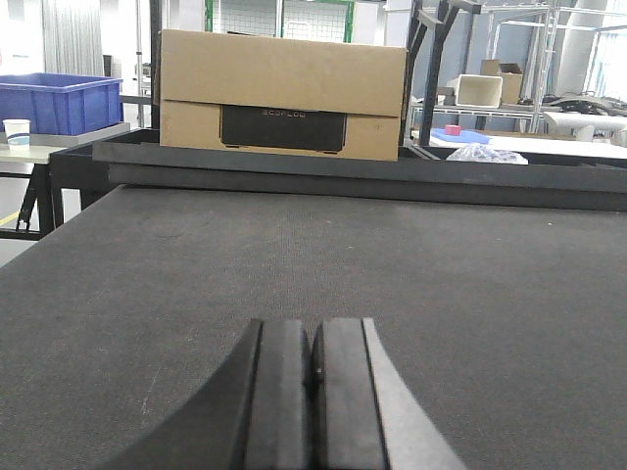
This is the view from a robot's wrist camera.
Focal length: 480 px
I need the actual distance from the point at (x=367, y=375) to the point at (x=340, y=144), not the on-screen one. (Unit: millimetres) My estimate is 842 mm.
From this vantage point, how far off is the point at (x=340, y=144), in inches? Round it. It's 36 in away.
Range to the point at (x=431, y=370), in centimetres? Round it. Close to 40 cm.
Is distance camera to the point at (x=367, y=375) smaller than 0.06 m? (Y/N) N.
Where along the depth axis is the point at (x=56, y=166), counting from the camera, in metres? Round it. The point at (x=56, y=166) sits about 1.17 m away.
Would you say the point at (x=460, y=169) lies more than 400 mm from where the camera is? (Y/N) Y.
